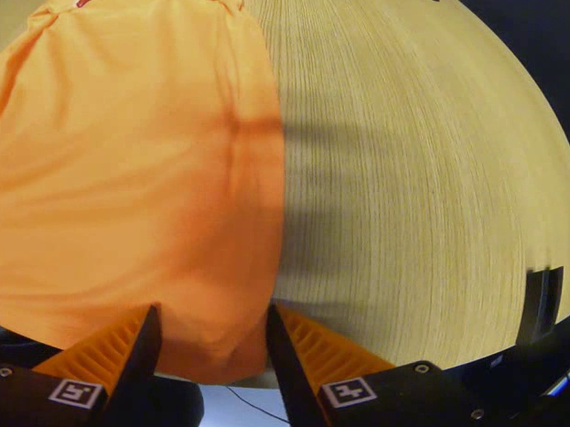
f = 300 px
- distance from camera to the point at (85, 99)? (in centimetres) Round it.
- Approximately 15 centimetres.
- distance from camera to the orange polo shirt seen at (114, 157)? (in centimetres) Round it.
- Approximately 14 centimetres.
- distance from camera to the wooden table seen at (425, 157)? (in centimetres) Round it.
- Approximately 20 centimetres.
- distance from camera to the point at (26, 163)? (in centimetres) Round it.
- Approximately 13 centimetres.
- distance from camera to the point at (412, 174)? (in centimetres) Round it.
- Approximately 19 centimetres.
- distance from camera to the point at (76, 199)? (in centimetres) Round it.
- Approximately 13 centimetres.
